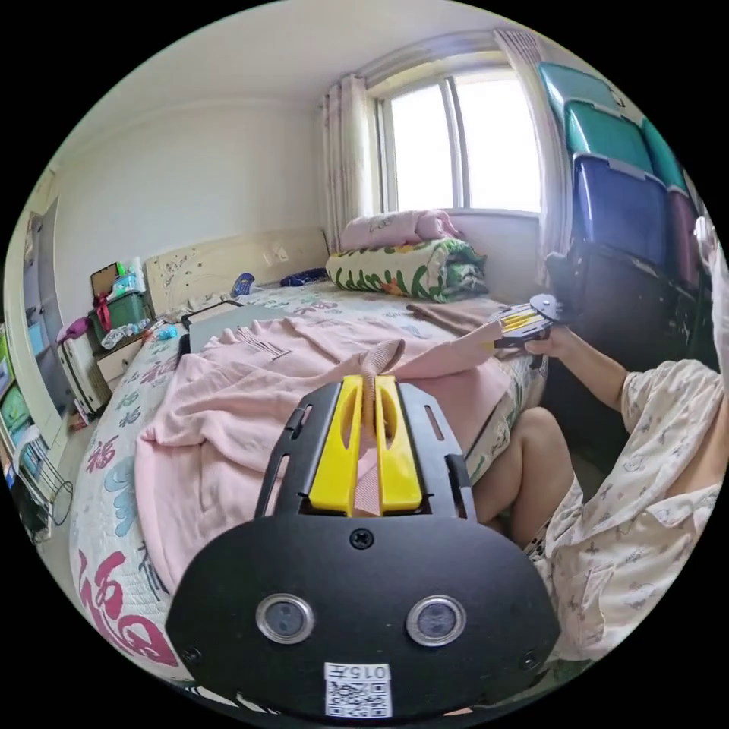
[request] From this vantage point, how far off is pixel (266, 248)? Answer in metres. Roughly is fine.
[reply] 2.13 m
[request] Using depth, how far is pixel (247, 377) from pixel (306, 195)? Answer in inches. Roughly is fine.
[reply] 117 in
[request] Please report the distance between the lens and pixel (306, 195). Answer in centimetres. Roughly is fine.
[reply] 216 cm
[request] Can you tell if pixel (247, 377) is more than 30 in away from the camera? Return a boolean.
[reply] false
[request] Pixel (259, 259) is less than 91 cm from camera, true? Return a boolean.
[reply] false
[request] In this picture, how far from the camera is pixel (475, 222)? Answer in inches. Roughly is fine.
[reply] 50 in
